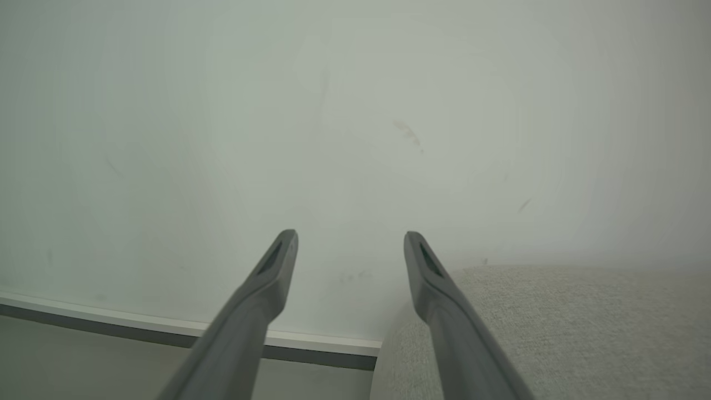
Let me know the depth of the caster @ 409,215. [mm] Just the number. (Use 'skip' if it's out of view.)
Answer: skip
Please tell me the depth of pixel 195,256 as seen from the camera. [mm] Just the number.
Answer: 430
Let me know the depth of pixel 227,246. [mm] Just the number.
Answer: 415
Where in the image do you see the pale wall, and how far from the camera (in mm)? (Use 'skip' if it's out of view.)
Answer: 355,110, 312mm
